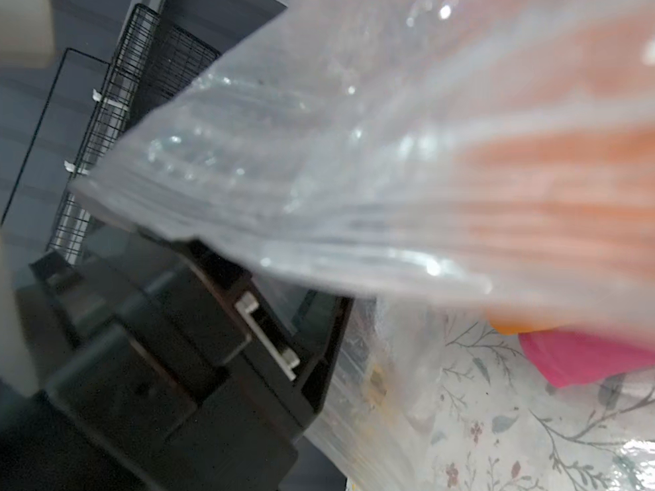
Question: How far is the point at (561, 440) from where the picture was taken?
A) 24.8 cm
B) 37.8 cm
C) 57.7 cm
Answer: A

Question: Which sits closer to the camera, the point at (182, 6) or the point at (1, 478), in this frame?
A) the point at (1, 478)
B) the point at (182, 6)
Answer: A

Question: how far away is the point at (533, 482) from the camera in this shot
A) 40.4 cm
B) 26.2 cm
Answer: B

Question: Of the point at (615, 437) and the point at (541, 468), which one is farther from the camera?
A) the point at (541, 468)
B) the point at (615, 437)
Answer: A

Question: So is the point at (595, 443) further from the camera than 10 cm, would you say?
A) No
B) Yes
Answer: B

